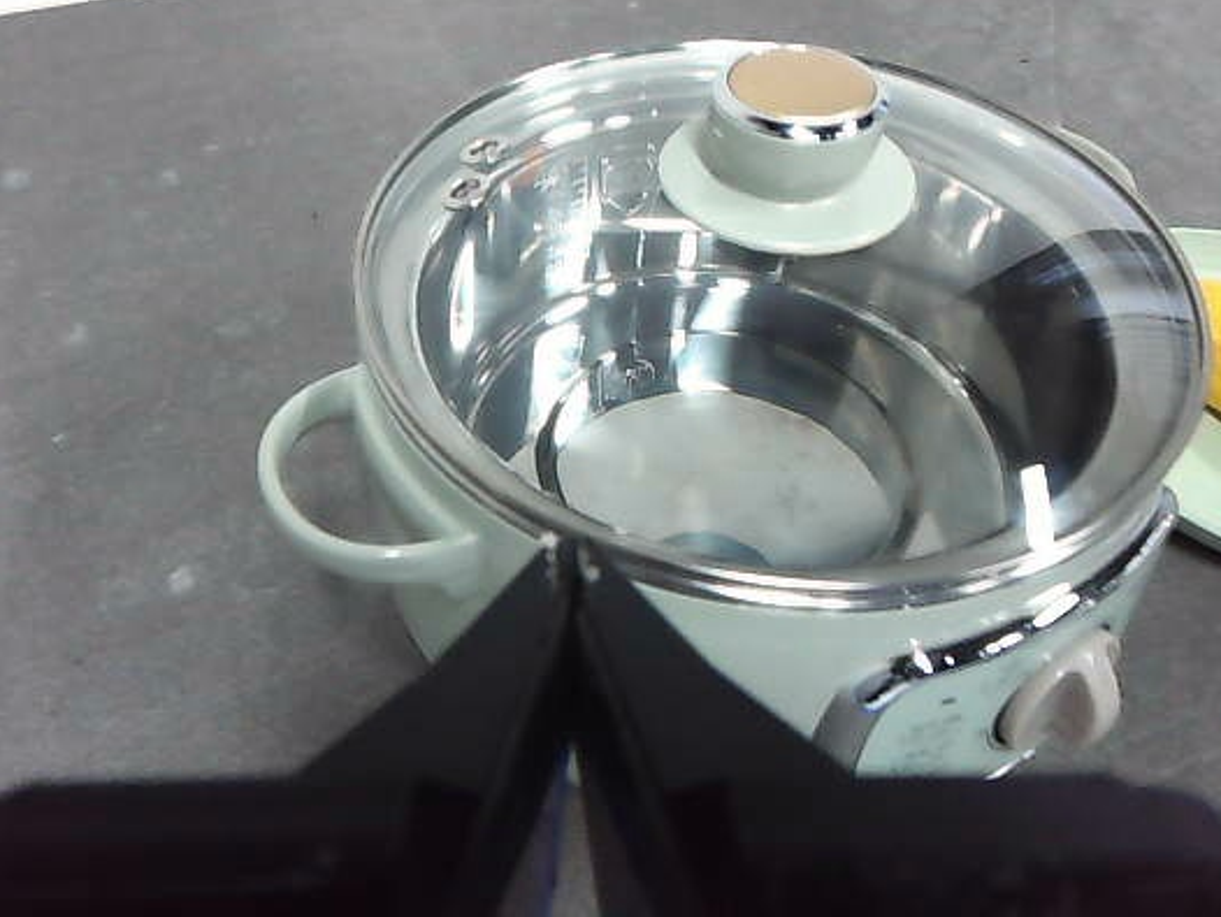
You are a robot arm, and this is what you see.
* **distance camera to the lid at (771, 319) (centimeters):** 42.1
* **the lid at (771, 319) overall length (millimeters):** 231
